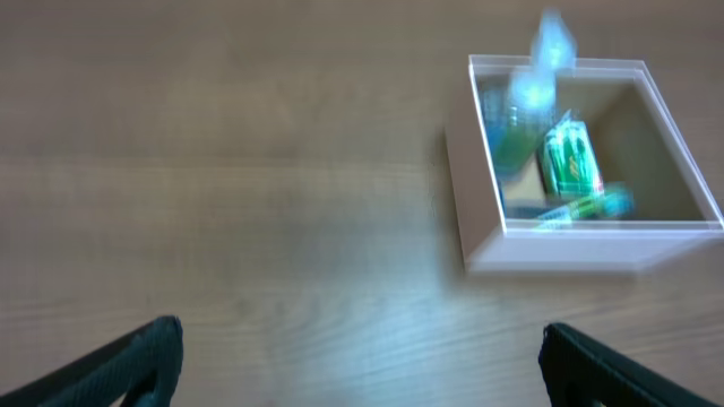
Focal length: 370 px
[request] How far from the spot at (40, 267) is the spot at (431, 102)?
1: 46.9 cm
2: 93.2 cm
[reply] 1
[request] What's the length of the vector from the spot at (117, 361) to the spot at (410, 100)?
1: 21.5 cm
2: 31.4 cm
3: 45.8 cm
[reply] 3
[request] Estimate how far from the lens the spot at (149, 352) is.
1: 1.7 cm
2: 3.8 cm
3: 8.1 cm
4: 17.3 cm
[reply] 3
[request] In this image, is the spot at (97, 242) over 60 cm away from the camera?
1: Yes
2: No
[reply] 2
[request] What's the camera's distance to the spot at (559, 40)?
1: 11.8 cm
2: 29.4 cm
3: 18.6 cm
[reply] 2
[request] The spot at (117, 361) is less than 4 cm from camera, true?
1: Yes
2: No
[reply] 2
